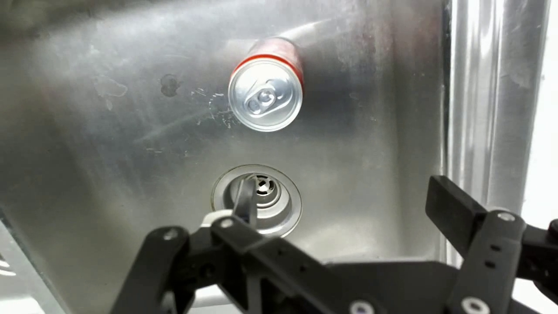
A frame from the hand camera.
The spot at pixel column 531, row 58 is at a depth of 16.7 cm.
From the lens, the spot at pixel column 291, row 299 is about 8.1 cm away.
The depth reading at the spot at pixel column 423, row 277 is 9.1 cm.
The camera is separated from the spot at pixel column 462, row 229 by 13.0 cm.
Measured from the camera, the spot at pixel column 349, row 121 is 33.4 cm away.
